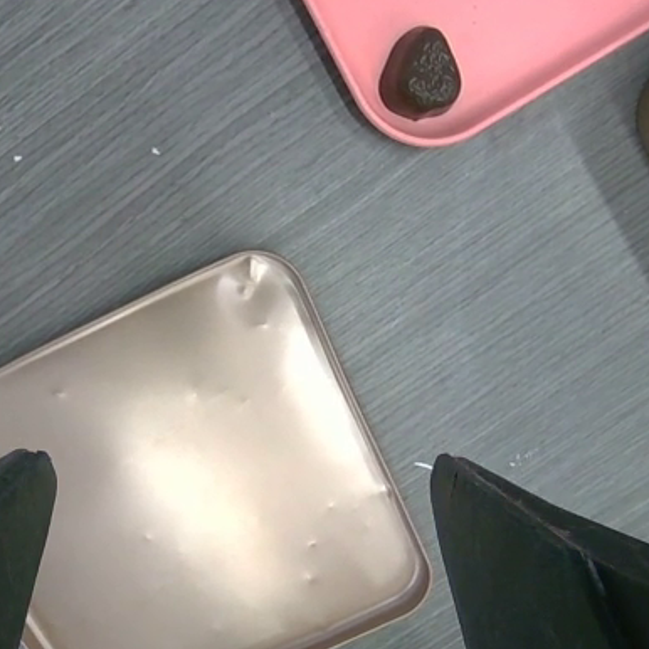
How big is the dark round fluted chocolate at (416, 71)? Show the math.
Actual size ≈ 3.3 cm
Edge pixels: (403, 34), (431, 115)
Size in the image = √((431 − 403)² + (115 − 34)²) = 86 px
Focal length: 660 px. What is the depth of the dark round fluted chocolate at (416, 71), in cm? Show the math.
Distance from the camera = focal length × actual size / size in the image = 660 × 3.3 / 86 = 25.3 cm
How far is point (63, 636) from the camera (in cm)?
31.7
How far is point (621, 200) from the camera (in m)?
0.277
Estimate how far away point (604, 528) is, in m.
0.099
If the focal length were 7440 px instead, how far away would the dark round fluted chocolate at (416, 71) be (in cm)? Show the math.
Distance from the camera = focal length × actual size / size in the image = 7440 × 3.3 / 86 = 285.5 cm
